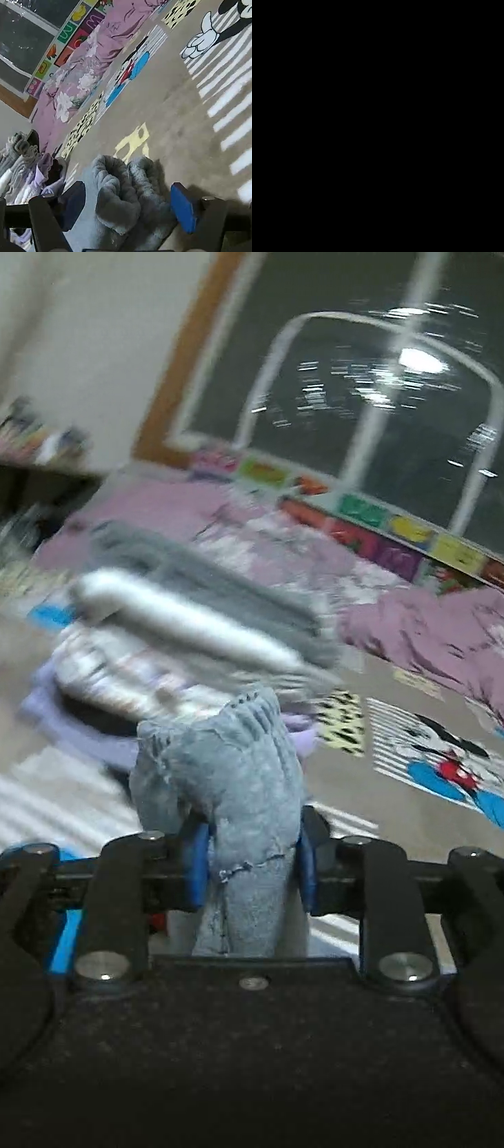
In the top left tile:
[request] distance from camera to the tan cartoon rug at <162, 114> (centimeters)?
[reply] 27.8
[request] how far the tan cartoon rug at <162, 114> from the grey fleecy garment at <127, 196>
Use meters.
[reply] 0.138
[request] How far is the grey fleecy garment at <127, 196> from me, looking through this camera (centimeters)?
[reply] 16.3
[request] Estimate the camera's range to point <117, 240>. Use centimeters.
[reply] 14.2
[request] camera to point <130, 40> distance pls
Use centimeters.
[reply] 112.0
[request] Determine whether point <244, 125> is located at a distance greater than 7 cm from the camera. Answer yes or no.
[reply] Yes
